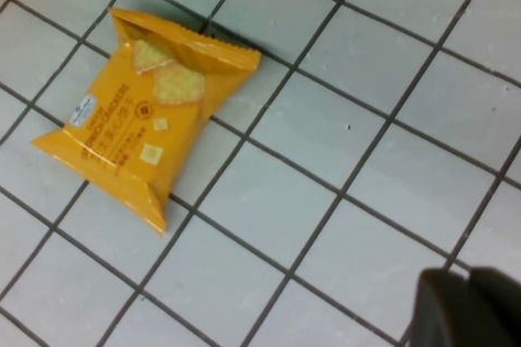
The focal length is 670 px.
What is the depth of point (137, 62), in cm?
27.6
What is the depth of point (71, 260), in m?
0.280
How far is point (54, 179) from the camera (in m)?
0.294
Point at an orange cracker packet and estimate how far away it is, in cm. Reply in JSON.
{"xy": [129, 136], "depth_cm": 26.8}
